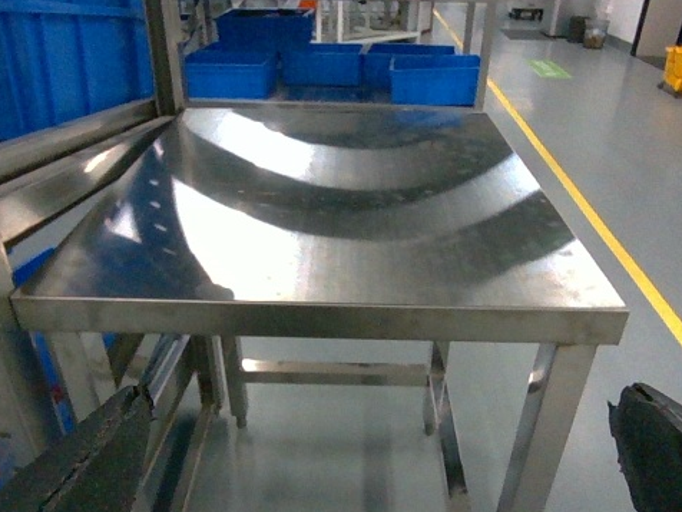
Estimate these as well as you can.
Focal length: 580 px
[request] Report the depth value at the spot at (472, 309).
A) 86 cm B) 149 cm C) 50 cm
[reply] C)
[request] Is the gap between the camera and the spot at (565, 403) smaller than 90 cm?
A) Yes B) No
[reply] A)
[request] camera-to-spot at (555, 446) minus camera-to-spot at (401, 316)?
A) 4 cm B) 8 cm C) 2 cm
[reply] B)
[request] Depth estimate for the spot at (55, 253), please.
A) 18 cm B) 57 cm C) 26 cm D) 39 cm
[reply] B)
[request] What's the range from the camera to the spot at (414, 372)?
A) 356 cm B) 81 cm C) 133 cm D) 218 cm
[reply] C)
[request] i need the depth for the spot at (209, 139)
A) 91 cm B) 142 cm C) 58 cm D) 37 cm
[reply] A)
